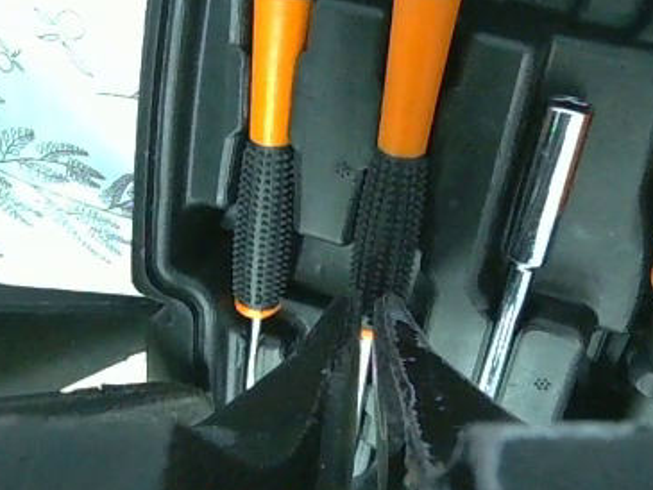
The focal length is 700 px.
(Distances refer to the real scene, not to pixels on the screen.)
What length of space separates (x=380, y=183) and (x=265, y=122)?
28mm

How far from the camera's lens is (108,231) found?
0.212 m

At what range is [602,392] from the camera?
0.153 m

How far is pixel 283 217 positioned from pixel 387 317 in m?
0.044

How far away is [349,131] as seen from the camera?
14.1cm

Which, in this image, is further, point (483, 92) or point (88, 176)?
point (88, 176)

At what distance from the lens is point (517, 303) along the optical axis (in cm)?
14.6

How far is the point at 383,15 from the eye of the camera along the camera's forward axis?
0.418 feet

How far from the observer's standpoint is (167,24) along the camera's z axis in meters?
0.138

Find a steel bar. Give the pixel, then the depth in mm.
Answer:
(534,229), 137 mm

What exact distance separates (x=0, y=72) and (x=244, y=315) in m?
0.099

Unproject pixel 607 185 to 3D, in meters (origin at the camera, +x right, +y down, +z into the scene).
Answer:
(0.055, -0.012, 0.133)

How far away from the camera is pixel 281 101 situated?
0.143 metres

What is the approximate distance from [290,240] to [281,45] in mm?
48

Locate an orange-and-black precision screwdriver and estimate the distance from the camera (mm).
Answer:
(399, 176), 138 mm

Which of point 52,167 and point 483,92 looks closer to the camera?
point 483,92

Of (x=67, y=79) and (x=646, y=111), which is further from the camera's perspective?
(x=67, y=79)

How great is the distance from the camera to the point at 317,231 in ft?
0.509

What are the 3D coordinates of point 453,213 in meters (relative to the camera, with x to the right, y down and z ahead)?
(0.026, -0.006, 0.142)
